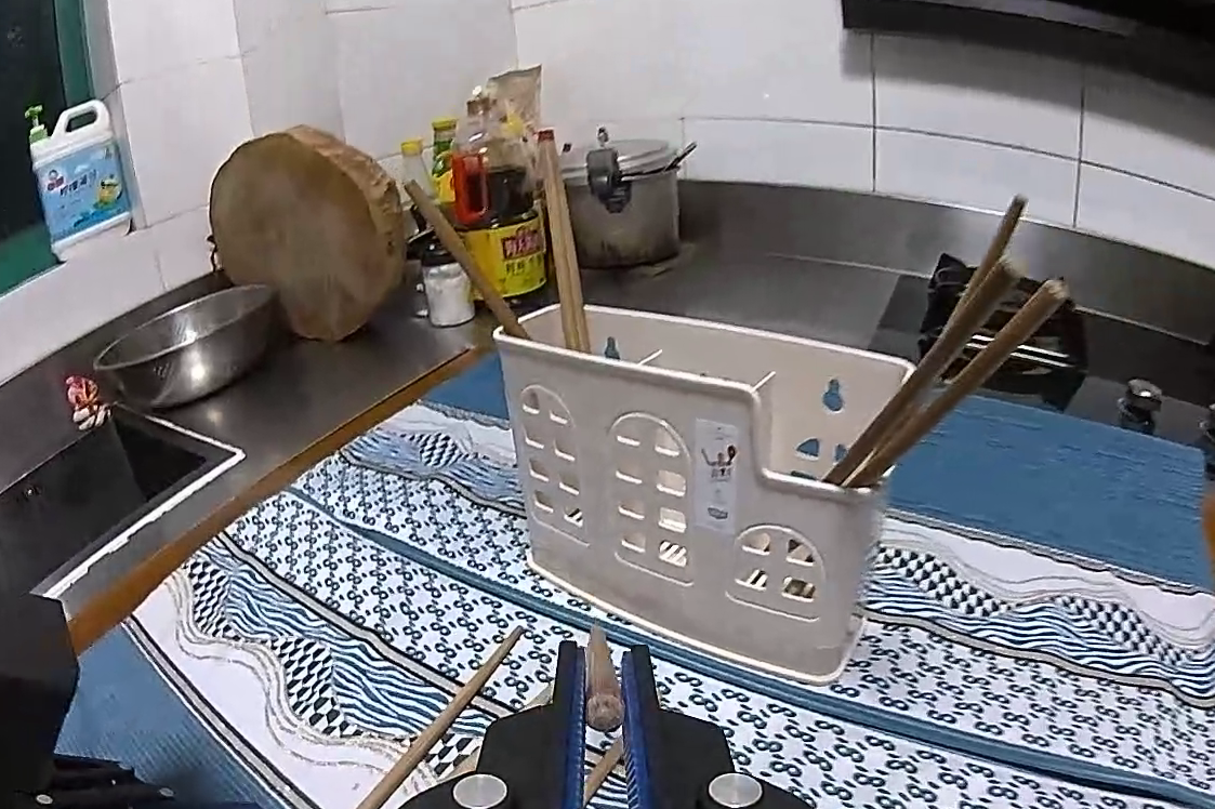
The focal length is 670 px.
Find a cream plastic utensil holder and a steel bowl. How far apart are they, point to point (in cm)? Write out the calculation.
Cream plastic utensil holder: pixel (677, 451), depth: about 27.8 cm
Steel bowl: pixel (214, 339), depth: about 71.3 cm
Offset in the image plane: about 53.4 cm
Depth offset = 71.3 - 27.8 = 43.5 cm
Total distance = sqrt(offset in the image plane^2 + depth offset^2) = sqrt(53.4^2 + 43.5^2) = 68.9 cm
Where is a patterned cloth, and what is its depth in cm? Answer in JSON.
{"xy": [1038, 700], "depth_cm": 26.3}
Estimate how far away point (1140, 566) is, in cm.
32.3
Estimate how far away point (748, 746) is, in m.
0.28
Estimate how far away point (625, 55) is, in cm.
97.2
